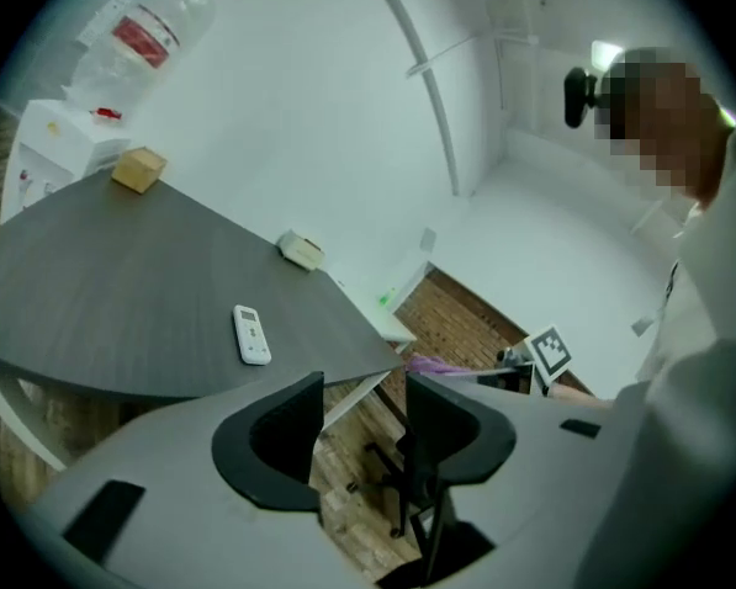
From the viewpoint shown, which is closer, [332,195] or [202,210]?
[202,210]

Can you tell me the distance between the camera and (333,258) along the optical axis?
122.9cm

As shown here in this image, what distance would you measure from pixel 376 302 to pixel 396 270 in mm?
380

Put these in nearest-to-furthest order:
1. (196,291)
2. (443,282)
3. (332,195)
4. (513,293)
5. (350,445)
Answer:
(196,291) → (332,195) → (350,445) → (513,293) → (443,282)

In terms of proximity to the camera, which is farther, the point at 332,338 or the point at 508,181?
the point at 508,181

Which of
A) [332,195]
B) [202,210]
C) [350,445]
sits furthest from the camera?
[350,445]

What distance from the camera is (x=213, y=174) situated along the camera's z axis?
0.521m

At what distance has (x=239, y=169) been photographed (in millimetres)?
575

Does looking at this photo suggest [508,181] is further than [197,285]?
Yes

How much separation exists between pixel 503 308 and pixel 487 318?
0.186 m

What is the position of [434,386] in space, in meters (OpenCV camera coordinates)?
(0.036, 0.050, 0.092)

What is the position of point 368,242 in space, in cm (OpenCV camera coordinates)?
(0.1, -38.8, 133.7)

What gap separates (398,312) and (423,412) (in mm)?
1896

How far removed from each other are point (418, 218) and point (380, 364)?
1.347 meters

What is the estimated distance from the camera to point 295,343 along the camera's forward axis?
40.3cm

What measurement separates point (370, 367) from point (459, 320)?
1412 mm

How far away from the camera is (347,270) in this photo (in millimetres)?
1387

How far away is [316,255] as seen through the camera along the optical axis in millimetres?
909

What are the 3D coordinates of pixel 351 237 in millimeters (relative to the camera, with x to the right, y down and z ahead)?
(-107, -386, 1208)

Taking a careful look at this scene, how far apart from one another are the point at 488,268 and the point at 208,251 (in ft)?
6.409

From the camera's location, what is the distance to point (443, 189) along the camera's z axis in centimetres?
148.4

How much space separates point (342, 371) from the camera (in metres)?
0.445

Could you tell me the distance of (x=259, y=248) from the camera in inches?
27.80
